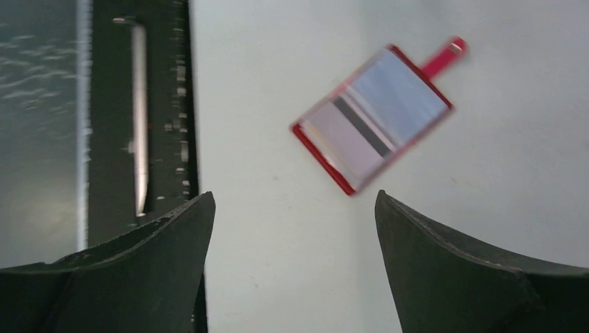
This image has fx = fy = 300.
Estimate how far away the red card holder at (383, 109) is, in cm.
35.7
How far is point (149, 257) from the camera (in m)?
0.08
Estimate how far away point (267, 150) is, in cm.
34.5
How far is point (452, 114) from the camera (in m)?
0.34
